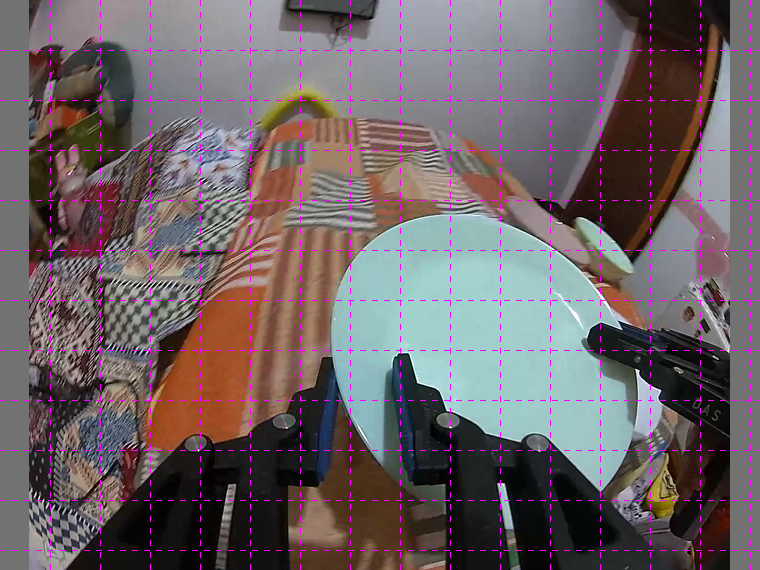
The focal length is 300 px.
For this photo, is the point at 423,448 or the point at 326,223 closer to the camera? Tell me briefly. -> Going with the point at 423,448.
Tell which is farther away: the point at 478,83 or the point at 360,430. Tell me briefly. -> The point at 478,83, I'd say.
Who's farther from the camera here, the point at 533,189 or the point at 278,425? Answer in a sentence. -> It would be the point at 533,189.
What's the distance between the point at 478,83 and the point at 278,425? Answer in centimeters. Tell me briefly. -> Approximately 180.7 centimetres.
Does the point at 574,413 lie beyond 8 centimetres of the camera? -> Yes
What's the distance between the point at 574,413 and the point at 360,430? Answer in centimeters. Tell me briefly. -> 11.6 centimetres
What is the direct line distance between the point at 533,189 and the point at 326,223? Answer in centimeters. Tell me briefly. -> About 220.5 centimetres.
